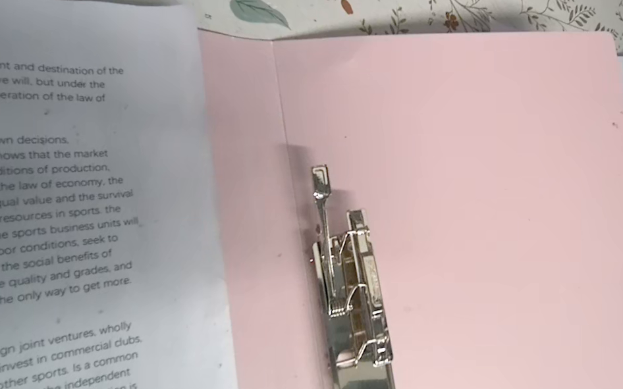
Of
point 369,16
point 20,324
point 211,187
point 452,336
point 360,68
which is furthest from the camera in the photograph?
point 369,16

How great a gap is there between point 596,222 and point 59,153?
295 mm

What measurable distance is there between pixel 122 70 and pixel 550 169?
0.797ft

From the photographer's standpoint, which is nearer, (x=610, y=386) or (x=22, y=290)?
(x=22, y=290)

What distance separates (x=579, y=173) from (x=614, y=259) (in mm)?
58

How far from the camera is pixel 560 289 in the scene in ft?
0.821

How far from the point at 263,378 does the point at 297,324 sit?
27 millimetres

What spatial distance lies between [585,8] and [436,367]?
0.346 meters

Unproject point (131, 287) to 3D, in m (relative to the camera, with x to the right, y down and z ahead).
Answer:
(-0.070, 0.035, 0.195)

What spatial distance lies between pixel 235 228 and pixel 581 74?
252 millimetres

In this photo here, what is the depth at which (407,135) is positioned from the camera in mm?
255

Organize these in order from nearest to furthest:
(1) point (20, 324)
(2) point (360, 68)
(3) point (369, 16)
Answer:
(1) point (20, 324) < (2) point (360, 68) < (3) point (369, 16)

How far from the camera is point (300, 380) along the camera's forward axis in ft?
0.697

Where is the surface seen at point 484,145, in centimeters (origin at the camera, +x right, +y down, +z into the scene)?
(10.8, -2.9, 26.0)

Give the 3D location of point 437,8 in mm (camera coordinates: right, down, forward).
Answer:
(90, -123, 301)

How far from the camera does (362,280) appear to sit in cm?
21.6

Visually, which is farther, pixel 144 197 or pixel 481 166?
pixel 481 166

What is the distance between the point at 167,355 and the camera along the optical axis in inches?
7.60

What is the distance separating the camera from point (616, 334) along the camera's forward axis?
252 mm

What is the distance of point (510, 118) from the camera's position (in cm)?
26.7

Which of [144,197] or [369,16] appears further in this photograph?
[369,16]

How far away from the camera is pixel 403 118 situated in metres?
0.256

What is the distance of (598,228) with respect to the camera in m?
0.263
